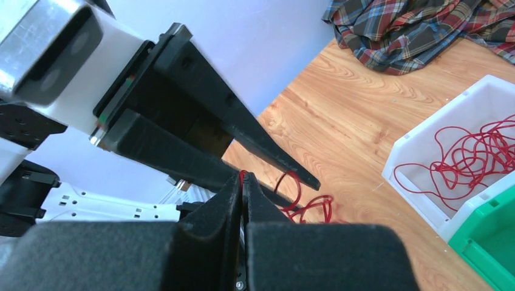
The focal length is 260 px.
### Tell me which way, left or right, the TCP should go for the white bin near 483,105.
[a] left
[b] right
b

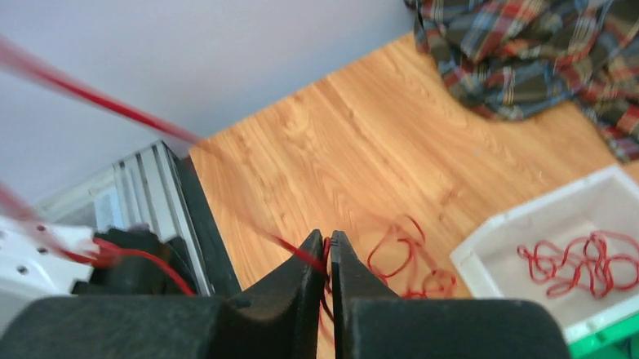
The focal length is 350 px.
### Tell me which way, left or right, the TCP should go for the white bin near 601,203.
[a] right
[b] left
a

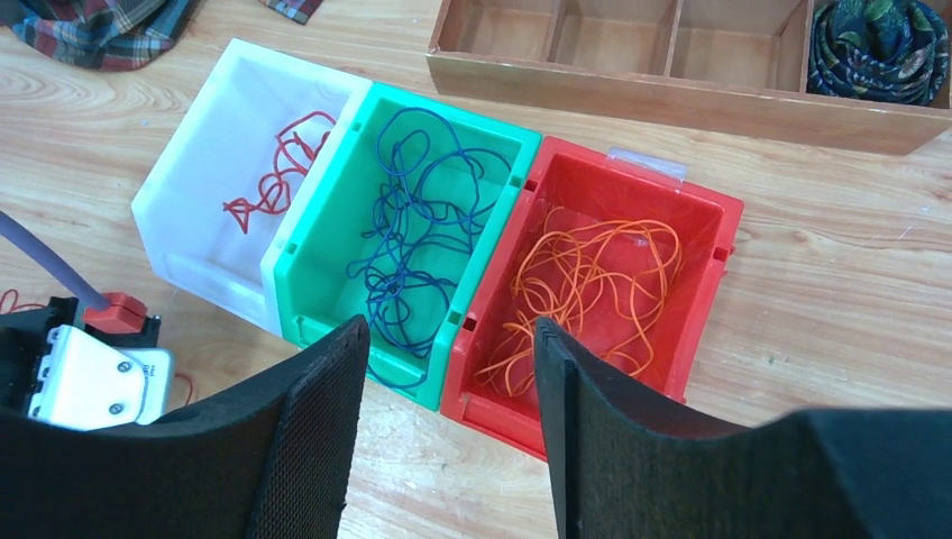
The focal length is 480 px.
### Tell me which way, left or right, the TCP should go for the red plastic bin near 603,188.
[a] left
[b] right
b

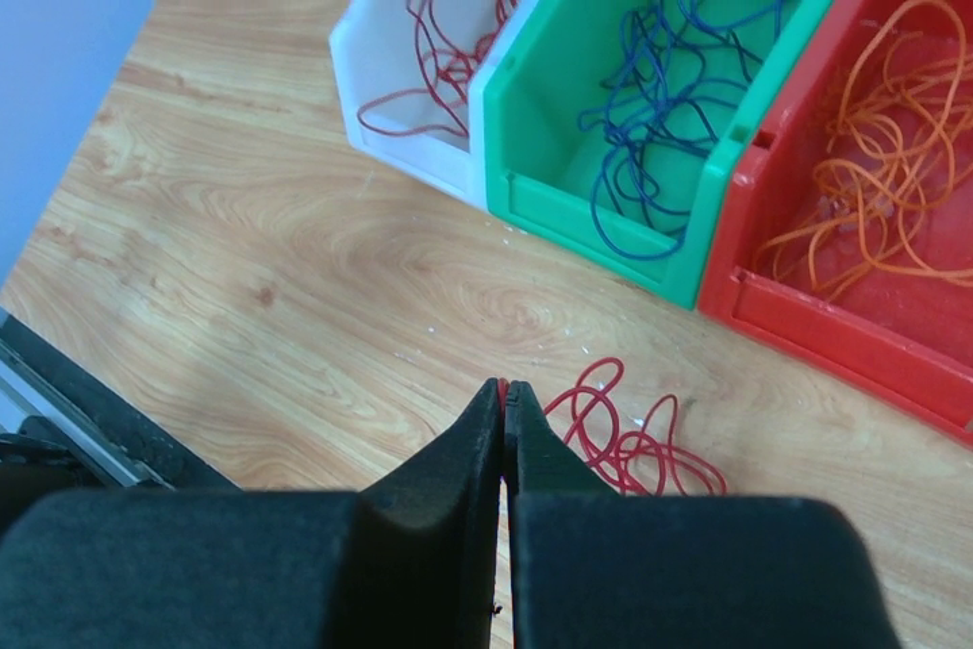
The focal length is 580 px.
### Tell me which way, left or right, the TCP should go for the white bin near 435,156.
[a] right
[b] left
b

